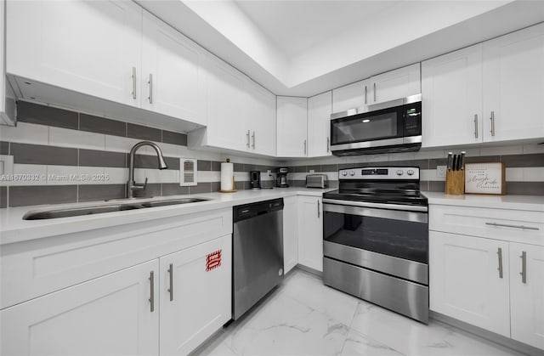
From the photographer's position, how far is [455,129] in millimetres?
1560

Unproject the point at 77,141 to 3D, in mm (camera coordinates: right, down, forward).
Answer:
(-1174, -221, 1146)

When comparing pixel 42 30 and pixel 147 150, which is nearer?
pixel 42 30

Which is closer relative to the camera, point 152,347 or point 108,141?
point 152,347

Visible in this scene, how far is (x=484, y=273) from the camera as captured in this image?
1.23 metres

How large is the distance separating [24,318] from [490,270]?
7.47ft

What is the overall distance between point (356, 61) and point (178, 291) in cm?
218

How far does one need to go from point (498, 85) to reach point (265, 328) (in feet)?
8.05

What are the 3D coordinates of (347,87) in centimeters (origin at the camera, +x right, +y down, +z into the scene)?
(83, -99, 209)

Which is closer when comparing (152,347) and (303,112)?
(152,347)

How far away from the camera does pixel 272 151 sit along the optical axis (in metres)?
2.31

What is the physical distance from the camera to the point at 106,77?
3.33ft

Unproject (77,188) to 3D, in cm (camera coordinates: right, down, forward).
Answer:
(-117, 6, 114)

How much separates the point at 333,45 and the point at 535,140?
5.71ft

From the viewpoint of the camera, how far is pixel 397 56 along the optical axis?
1.62 meters

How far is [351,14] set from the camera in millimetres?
1626

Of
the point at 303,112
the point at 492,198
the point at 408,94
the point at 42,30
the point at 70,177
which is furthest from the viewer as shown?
the point at 303,112

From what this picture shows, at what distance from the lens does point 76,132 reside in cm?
114

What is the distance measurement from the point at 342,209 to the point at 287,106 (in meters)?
1.44

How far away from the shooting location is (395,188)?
1.95 meters

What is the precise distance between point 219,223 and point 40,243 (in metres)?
0.75

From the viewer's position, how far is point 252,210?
1.47 m

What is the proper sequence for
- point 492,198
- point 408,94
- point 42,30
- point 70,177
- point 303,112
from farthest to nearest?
point 303,112 → point 408,94 → point 492,198 → point 70,177 → point 42,30
